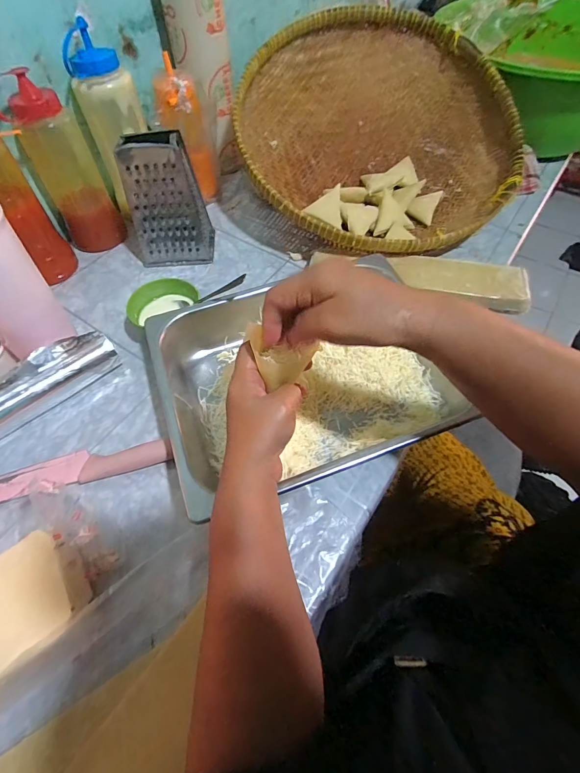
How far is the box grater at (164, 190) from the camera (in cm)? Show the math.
Opposite edges: (150, 131), (181, 265)
Real size ≈ 19.9 cm
Apparent size = √((181 − 150)² + (265 − 131)²) = 138 px
Focal length ≈ 380 px
Distance = focal length × real size / apparent size = 380 × 19.9 / 138 = 54.8 cm
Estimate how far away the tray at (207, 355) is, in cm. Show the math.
Opposite edges: (187, 518), (477, 412)
Real size ≈ 36.6 cm
Apparent size = √((477 − 187)² + (518 − 412)²) = 309 px
Distance = focal length × real size / apparent size = 380 × 36.6 / 309 = 45.0 cm
